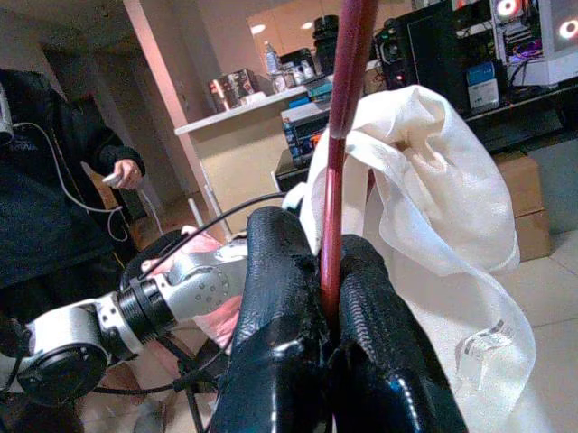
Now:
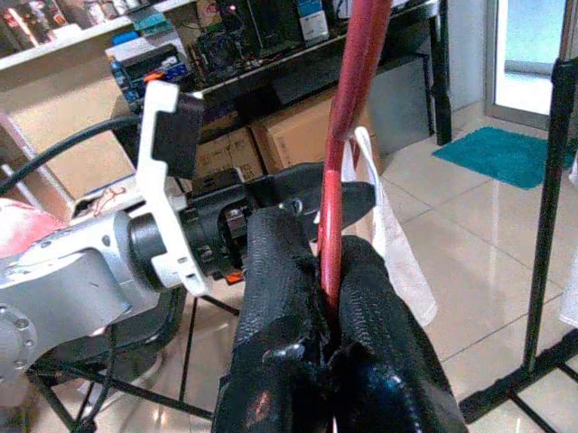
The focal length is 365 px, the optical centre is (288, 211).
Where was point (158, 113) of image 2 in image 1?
moved
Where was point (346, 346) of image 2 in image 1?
on the gripper
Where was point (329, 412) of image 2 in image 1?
on the gripper
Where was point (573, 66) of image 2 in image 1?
out of view
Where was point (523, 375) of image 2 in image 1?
out of view
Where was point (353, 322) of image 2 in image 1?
on the gripper
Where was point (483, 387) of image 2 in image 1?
out of view
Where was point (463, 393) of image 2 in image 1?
out of view
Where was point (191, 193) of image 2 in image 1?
moved
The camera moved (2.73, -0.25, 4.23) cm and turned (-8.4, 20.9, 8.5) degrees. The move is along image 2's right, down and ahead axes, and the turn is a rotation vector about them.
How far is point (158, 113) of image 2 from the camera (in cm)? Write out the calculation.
Match in image 1: it moved, so can't triangulate
Estimated depth ≈ 17.4 cm
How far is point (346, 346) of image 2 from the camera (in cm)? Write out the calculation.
Match in image 1: it moves with the camera, so can't triangulate
Estimated depth ≈ 6.1 cm
